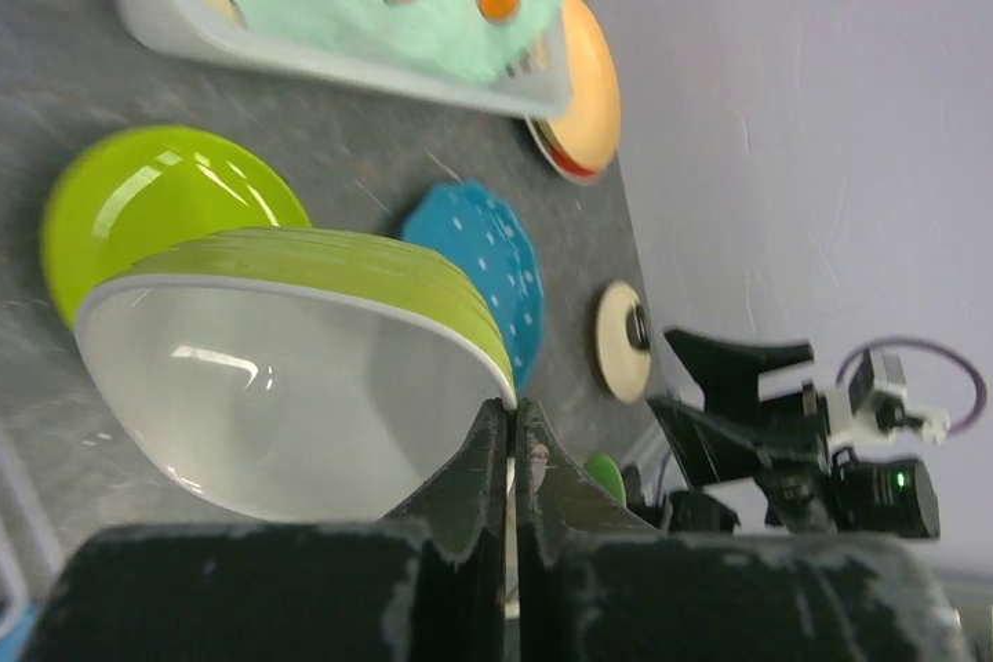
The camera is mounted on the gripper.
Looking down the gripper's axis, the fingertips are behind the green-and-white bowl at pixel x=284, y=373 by 2.5 cm.
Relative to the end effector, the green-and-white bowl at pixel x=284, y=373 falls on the left.
